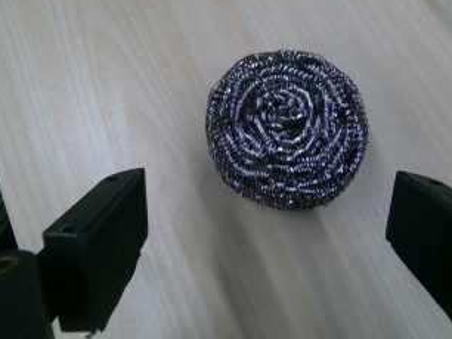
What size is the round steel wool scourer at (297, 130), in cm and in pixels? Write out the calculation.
Actual span ~ 5.5 cm
Edges: (207, 130), (367, 130)
Span in pixels = 367 - 207 = 160 px
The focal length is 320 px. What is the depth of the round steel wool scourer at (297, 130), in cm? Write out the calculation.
Depth = focal length * actual span / span in pixels = 320 * 5.5 / 160 = 11.0 cm
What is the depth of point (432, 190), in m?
0.080
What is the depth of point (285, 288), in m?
0.135
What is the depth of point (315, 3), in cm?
15.8
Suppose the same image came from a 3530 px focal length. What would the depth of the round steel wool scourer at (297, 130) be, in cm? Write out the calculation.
Depth = focal length * actual span / span in pixels = 3530 * 5.5 / 160 = 121.3 cm
